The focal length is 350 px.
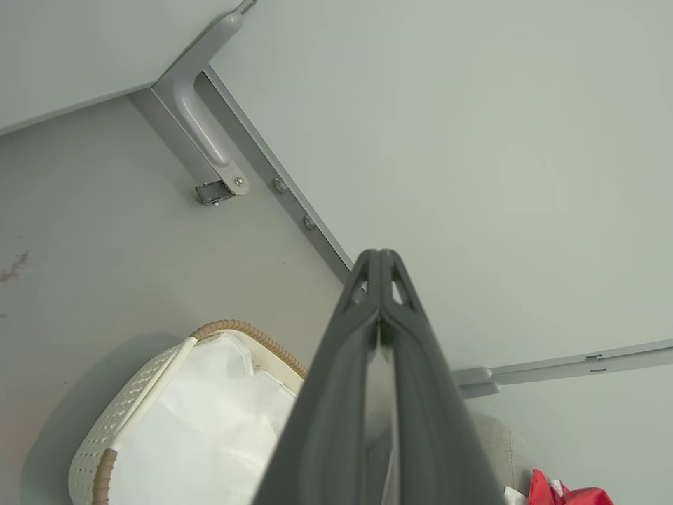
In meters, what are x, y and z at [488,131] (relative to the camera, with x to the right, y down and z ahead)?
(0.250, -0.200, 0.533)

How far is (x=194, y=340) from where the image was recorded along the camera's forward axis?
1.265ft

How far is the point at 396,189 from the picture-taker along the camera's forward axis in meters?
0.653

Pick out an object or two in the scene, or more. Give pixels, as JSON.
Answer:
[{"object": "red scrap", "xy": [589, 498]}]

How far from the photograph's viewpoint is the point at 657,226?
51.4 centimetres

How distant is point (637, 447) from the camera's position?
0.890 meters

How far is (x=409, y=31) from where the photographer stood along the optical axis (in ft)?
1.600

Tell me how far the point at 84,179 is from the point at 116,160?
57mm

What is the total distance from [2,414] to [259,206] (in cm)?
49.1

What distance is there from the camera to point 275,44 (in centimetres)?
56.6

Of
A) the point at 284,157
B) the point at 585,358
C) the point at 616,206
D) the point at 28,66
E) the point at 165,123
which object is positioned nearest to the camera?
the point at 28,66

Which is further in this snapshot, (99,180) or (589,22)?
(99,180)

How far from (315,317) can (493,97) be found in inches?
21.75

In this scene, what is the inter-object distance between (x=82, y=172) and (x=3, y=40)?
0.265 metres

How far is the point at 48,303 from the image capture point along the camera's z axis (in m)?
0.427

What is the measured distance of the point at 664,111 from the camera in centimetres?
41.6

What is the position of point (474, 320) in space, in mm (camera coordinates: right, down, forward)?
(332, 161, 795)

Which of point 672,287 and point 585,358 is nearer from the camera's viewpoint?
point 672,287
